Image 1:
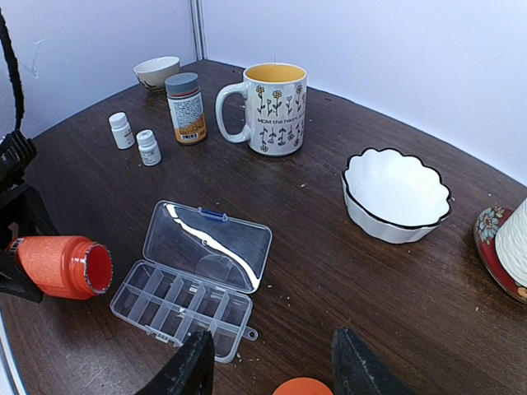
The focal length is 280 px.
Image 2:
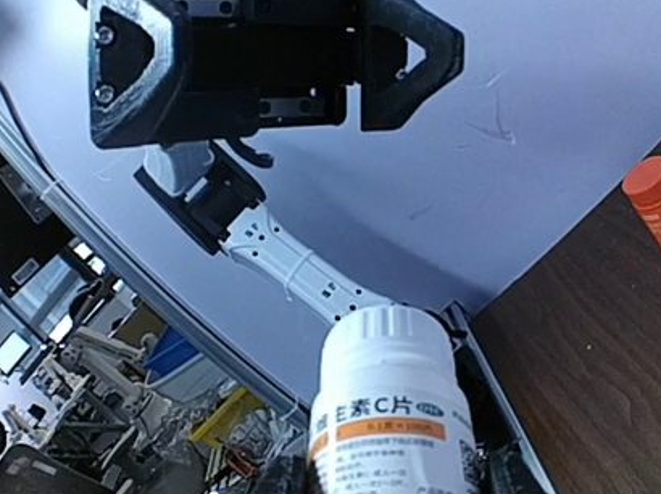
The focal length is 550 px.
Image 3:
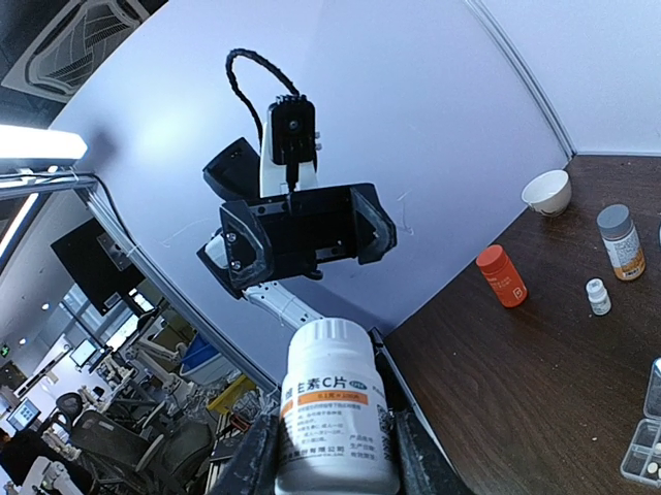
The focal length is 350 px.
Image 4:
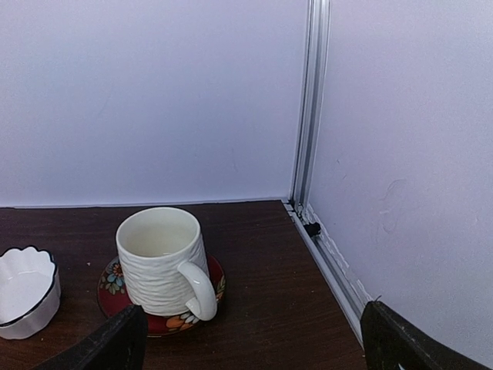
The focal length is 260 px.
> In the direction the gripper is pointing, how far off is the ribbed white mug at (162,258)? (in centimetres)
11.2 centimetres
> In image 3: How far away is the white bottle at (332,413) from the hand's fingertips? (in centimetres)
1.7 centimetres
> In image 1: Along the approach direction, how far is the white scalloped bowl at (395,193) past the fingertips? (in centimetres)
25.2 centimetres
